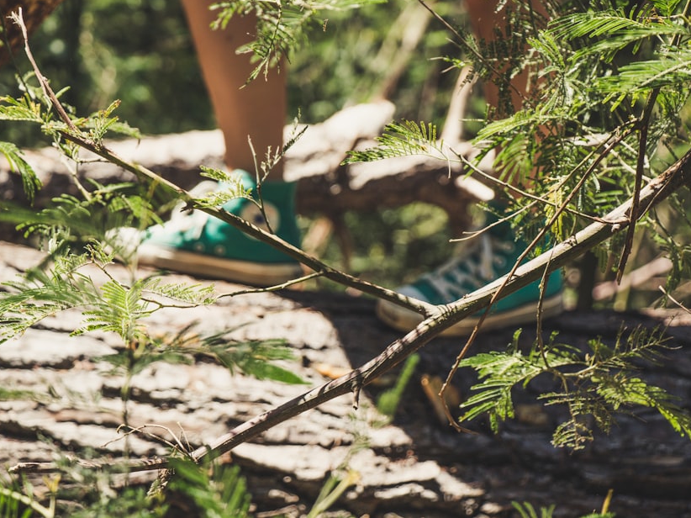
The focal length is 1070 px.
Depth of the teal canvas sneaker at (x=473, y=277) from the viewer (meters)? 1.425 m.
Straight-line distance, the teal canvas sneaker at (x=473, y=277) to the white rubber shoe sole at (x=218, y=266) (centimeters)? 34.5 cm.
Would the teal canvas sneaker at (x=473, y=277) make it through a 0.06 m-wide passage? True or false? False.
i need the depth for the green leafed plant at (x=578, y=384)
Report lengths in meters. 1.028 m.
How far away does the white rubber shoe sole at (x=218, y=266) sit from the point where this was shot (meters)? 1.455 m.
